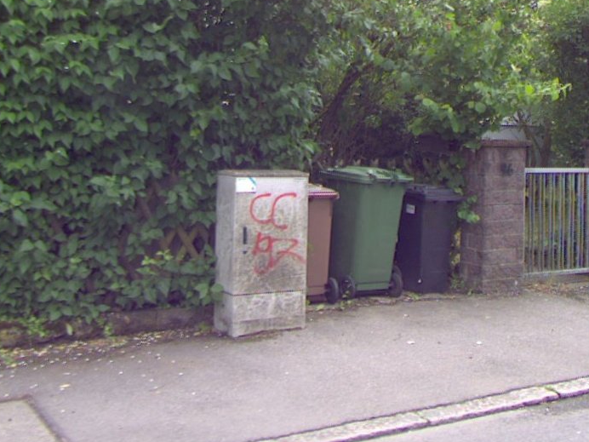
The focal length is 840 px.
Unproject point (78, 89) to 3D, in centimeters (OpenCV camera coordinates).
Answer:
(-146, -85, 558)

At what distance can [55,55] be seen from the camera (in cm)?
533

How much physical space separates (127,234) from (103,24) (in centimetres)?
142

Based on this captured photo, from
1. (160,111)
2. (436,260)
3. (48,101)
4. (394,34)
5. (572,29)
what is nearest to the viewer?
(48,101)

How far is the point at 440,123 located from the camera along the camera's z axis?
25.2 ft

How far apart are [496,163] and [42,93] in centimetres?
421

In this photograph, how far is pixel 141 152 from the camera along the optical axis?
230 inches

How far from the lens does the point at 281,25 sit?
648 centimetres

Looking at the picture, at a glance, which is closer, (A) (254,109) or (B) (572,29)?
(A) (254,109)

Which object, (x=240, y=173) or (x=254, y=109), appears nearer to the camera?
(x=240, y=173)

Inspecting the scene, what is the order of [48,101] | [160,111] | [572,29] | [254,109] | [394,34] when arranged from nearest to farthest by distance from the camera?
[48,101] → [160,111] → [254,109] → [394,34] → [572,29]

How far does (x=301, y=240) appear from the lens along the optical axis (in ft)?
21.9

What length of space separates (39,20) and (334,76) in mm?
4111

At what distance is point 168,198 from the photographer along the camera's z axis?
601cm

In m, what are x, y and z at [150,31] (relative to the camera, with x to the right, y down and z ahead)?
(-0.99, -1.25, 5.61)

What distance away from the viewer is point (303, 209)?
261 inches

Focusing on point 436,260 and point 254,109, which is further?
point 436,260

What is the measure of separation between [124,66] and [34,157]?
2.72 feet

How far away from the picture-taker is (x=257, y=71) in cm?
635

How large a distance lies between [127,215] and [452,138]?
3375 millimetres

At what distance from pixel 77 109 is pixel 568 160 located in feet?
19.4

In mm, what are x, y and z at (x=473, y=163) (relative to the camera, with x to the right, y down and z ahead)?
(1625, -503, 7635)

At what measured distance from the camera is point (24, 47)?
17.1 ft
